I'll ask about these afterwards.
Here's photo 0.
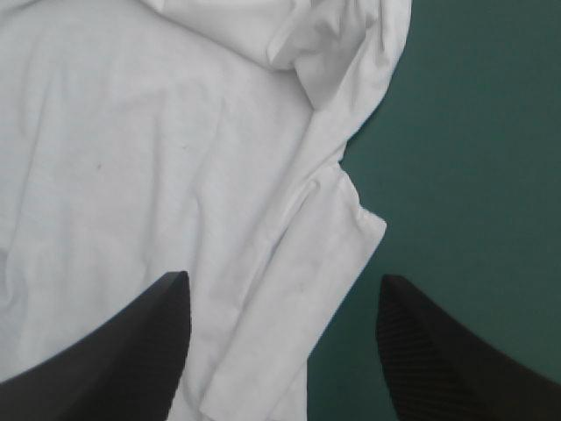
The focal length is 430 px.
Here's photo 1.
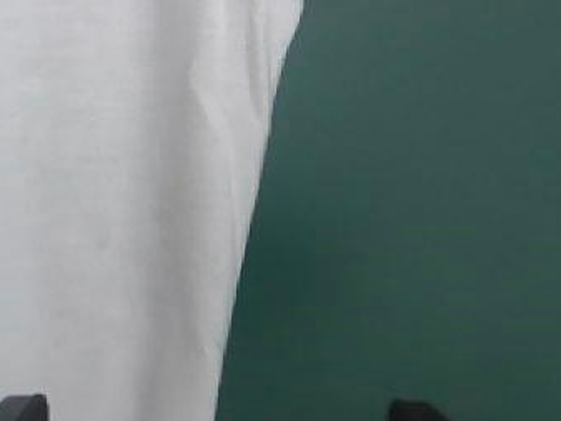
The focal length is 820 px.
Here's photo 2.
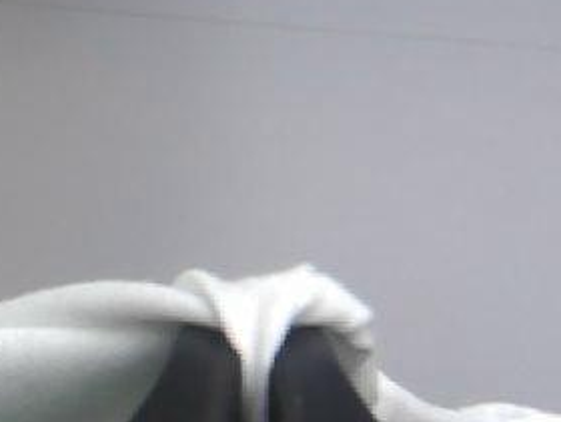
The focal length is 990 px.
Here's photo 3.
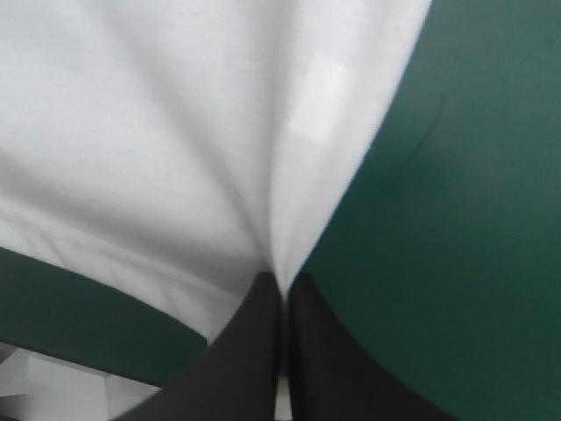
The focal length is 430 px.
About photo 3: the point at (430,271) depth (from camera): 17.1 centimetres.
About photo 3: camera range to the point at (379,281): 17.4 centimetres.
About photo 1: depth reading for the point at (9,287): 20.6 centimetres.
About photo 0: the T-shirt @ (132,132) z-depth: 36.7 centimetres.
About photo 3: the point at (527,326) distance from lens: 17.4 centimetres.
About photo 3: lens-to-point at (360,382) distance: 7.0 centimetres.
